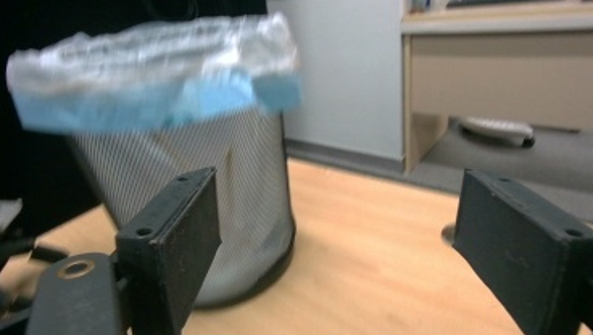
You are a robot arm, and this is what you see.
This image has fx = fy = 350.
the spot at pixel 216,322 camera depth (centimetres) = 36.9
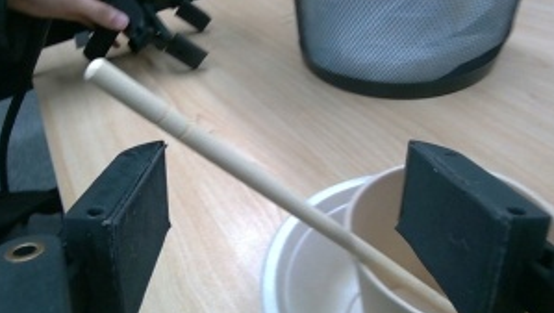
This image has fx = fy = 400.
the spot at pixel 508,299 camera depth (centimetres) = 7.5
